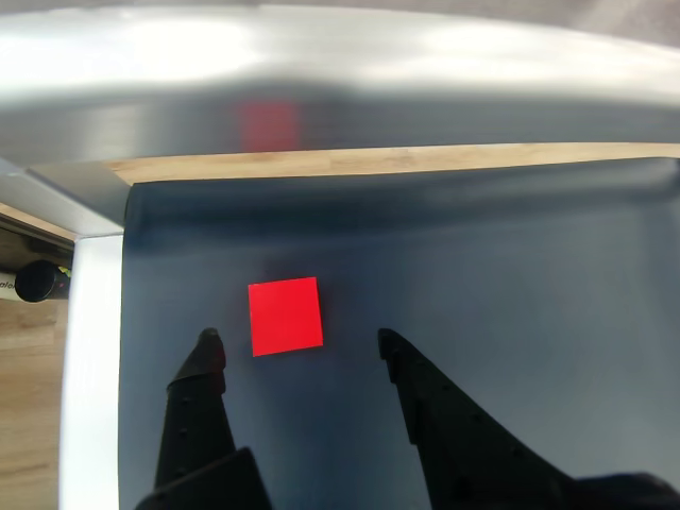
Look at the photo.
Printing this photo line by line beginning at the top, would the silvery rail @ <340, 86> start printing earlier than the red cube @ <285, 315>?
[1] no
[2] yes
2
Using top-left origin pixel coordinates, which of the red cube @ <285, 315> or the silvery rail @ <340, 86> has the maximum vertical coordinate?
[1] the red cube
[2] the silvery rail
1
